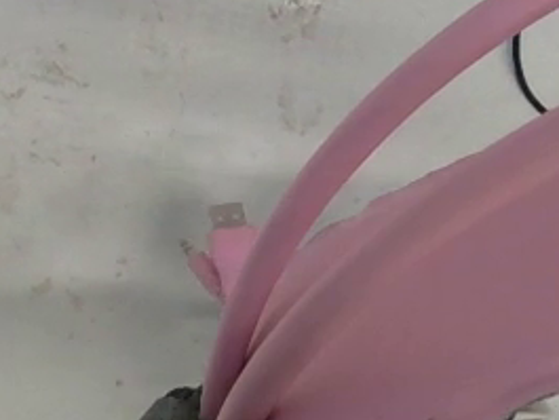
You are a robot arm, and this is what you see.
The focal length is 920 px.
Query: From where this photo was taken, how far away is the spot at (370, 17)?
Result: 405 millimeters
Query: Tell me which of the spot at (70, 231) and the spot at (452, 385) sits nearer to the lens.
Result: the spot at (452, 385)
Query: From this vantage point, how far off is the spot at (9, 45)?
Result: 325 millimeters
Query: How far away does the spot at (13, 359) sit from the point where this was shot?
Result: 361 millimeters
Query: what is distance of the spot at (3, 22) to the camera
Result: 321 millimeters
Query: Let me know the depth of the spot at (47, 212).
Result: 350 millimeters
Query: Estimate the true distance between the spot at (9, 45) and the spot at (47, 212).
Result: 63 millimeters
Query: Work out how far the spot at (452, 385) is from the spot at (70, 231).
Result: 288 millimeters
